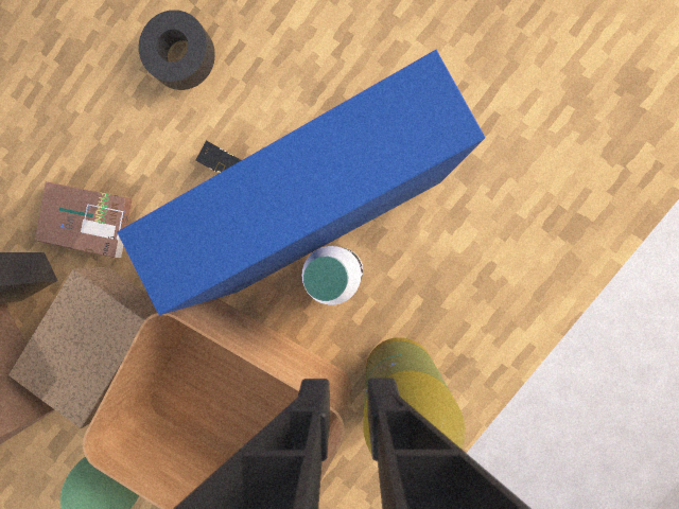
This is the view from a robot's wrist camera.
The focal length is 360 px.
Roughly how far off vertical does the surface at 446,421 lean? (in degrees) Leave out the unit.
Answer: 31
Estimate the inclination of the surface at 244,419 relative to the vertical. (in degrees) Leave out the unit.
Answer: 90
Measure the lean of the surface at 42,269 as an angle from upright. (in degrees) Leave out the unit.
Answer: 0
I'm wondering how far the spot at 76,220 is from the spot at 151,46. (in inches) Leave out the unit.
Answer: 7
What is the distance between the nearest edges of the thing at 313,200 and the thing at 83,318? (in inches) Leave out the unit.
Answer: 3
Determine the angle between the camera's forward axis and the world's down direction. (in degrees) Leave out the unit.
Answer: 5
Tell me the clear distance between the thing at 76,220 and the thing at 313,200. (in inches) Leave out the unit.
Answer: 4
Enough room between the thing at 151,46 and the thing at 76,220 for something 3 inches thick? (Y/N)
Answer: Y
